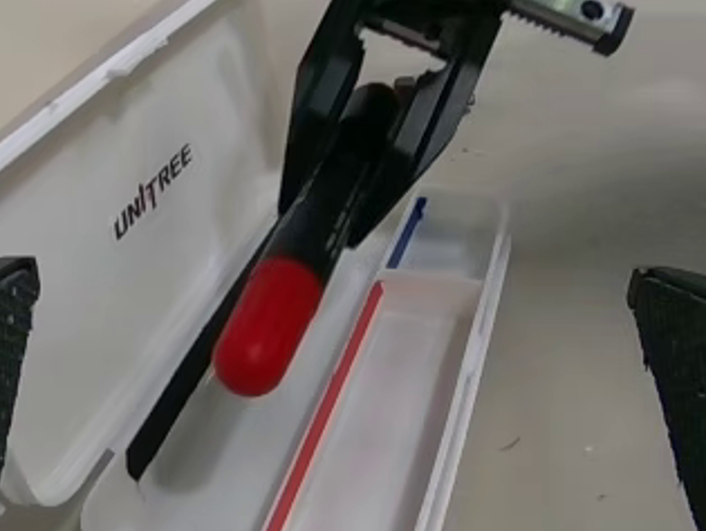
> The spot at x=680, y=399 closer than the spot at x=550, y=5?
Yes
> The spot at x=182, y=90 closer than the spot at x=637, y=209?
Yes
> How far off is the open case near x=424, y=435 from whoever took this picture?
26 centimeters
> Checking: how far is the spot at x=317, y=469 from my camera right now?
25 centimeters
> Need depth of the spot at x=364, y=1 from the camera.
25 centimeters
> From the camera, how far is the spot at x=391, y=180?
26 centimeters
